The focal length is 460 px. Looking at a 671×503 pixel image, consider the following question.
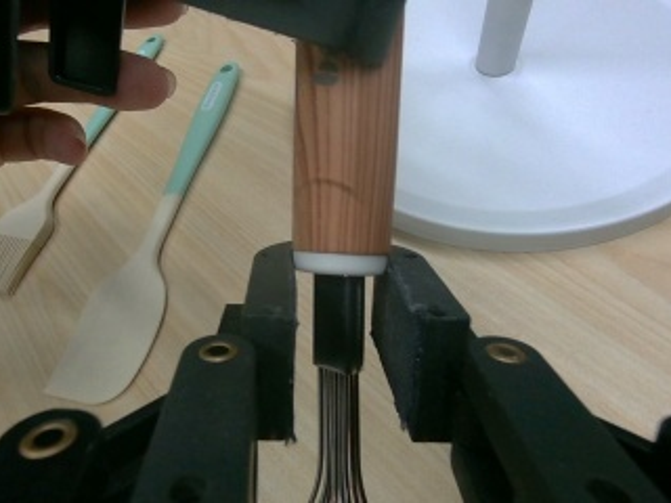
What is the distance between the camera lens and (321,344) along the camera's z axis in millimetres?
87

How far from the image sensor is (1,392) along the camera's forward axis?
185mm

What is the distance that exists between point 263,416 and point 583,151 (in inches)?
7.37

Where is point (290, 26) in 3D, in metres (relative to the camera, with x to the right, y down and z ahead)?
(-0.007, -0.037, 0.073)

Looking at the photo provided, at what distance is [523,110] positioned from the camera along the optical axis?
0.719 feet

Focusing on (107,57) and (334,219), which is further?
(107,57)

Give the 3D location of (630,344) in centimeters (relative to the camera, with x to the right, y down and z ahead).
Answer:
(10.3, 3.3, 16.9)

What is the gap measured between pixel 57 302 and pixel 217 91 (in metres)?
0.145

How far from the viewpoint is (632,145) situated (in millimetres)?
201

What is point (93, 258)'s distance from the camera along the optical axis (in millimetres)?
218

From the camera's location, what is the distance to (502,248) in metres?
0.191

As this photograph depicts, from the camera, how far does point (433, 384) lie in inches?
2.97

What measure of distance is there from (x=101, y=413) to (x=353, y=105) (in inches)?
6.49

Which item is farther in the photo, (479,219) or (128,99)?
(479,219)

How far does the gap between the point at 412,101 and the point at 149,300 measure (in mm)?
159

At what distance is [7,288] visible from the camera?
21.0 centimetres

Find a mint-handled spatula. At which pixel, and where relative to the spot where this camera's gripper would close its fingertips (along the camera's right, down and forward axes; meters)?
(126, 275), offset (-0.097, 0.005, 0.095)

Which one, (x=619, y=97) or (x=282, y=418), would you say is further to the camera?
(x=619, y=97)
